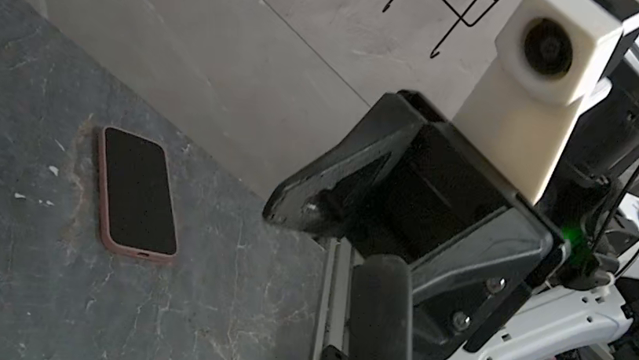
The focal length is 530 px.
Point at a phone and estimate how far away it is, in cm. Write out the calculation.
Pixel: (138, 226)
Endpoints: (100, 194), (170, 193)
Apparent size = sqrt((170 - 100)^2 + (194 - 193)^2) = 70 px
Actual size ≈ 7.1 cm
Depth = focal length * actual size / apparent size = 530 * 7.1 / 70 = 53.8 cm
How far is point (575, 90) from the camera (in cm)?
18.4
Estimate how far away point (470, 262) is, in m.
0.185
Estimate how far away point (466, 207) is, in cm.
21.2
